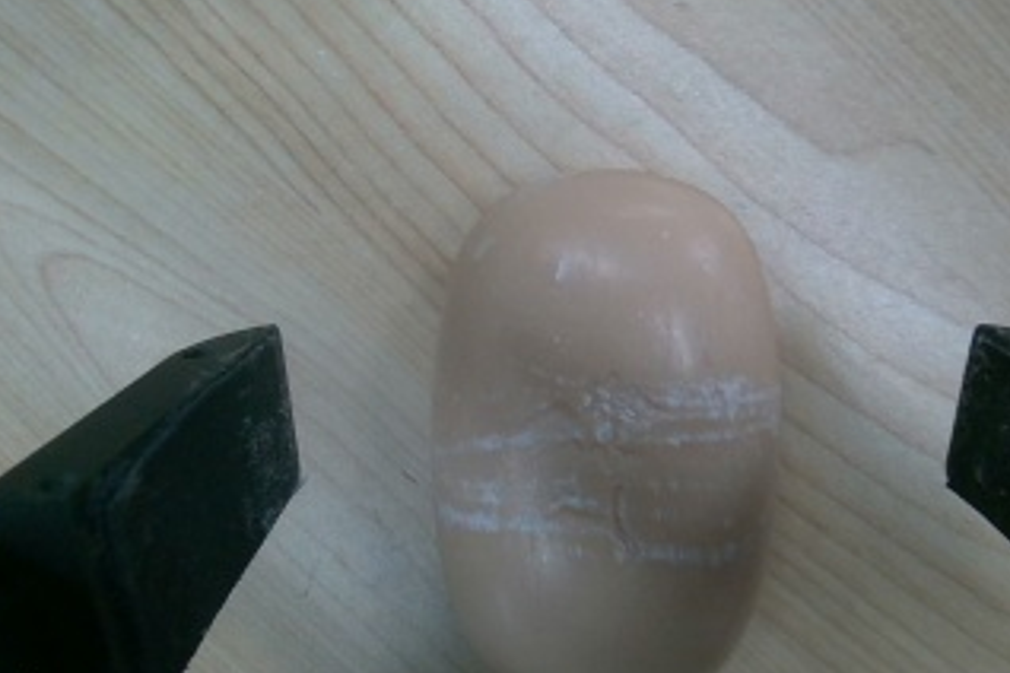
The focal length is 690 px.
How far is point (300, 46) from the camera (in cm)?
12.8
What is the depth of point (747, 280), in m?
0.095
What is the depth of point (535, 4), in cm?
12.5
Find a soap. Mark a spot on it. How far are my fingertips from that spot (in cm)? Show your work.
Where the fingertips would meet: at (637, 369), depth ≈ 11.2 cm
Soap: at (611, 369), depth ≈ 10.4 cm
Ahead = object depth - fingertip depth = 10.4 - 11.2 = -0.8 cm
Right of the fingertips ≈ -0.5 cm
Down from the fingertips ≈ 0.0 cm
Total distance = √(ahead² + right² + down²) = √((-0.8)² + (-0.5)² + 0.0²) = 0.9 cm
